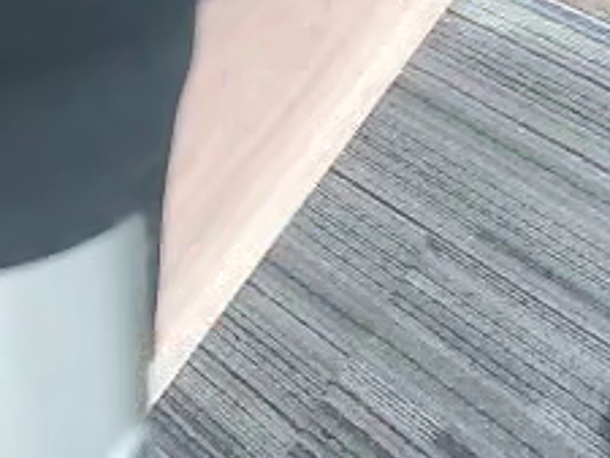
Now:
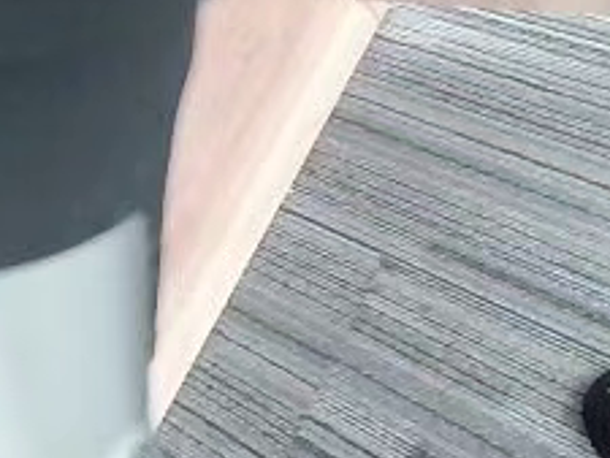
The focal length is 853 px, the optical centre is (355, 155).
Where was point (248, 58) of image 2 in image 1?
[322, 13]
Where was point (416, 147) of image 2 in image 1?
[478, 132]
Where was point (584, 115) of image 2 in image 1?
out of view
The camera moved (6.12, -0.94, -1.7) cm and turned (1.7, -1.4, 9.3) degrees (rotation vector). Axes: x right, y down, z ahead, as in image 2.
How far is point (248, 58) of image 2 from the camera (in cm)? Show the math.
In image 1: (322, 13)
Lens distortion: small
Without the rotation = (322, 13) rotated by (-1.7, 1.4, -9.3) degrees = (323, 44)
Shift in x = 323 - 248 = 75 px
Pixels from centre = 323 - 355 = -32 px
Depth = (focal length * move right - pixels from centre * move ahead) / shift = (853 * 6.12 - (-32) * (-1.7)) / 75 = (5220.36 - 54.4) / 75 = 5165.96 / 75 = 68.9 cm
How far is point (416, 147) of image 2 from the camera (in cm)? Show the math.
In image 1: (478, 132)
Lens distortion: small
Without the rotation = (478, 132) rotated by (-1.7, 1.4, -9.3) degrees = (496, 136)
Shift in x = 496 - 416 = 80 px
Pixels from centre = 496 - 355 = 141 px
Depth = (focal length * move right - pixels from centre * move ahead) / shift = (853 * 6.12 - 141 * (-1.7)) / 80 = (5220.36 - (-239.7)) / 80 = 5460.06 / 80 = 68.3 cm
